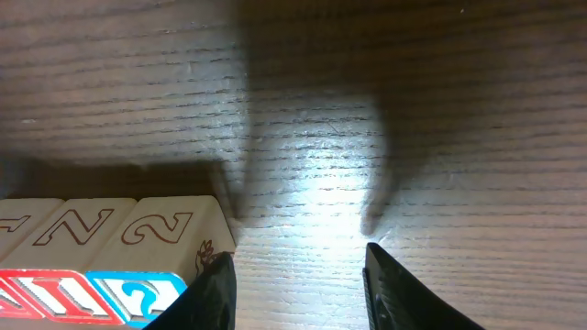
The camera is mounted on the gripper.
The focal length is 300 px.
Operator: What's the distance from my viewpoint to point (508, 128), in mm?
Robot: approx. 73 mm
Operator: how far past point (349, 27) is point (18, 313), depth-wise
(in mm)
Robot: approx. 35 mm
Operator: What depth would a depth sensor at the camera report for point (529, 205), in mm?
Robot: approx. 85 mm
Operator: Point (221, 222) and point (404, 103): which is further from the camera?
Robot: point (221, 222)
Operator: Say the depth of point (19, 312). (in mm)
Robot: approx. 98 mm
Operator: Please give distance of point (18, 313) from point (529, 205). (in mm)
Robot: approx. 165 mm
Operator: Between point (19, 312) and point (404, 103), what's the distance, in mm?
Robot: approx. 136 mm
